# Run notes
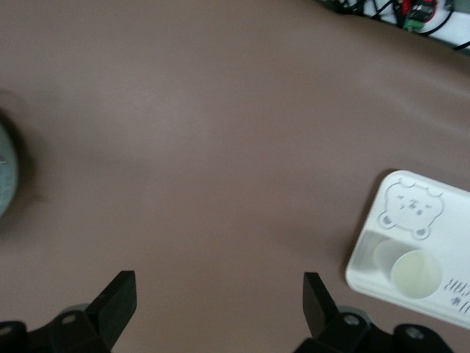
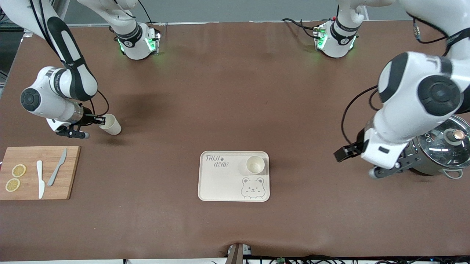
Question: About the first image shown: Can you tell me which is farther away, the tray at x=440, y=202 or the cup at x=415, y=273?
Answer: The tray, it's more distant.

